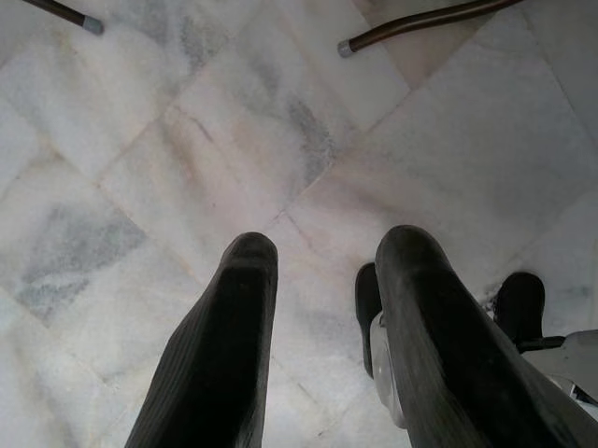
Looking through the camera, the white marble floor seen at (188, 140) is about sixty-six centimetres away.
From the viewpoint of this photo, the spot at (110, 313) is sixty-six centimetres away.
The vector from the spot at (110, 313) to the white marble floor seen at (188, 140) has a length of thirty-three centimetres.
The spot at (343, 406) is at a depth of sixty-four centimetres.
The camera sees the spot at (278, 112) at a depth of sixty-five centimetres.
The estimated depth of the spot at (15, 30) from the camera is sixty-eight centimetres.
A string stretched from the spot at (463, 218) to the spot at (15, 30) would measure eighty-five centimetres.
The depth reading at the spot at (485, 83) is sixty-three centimetres.
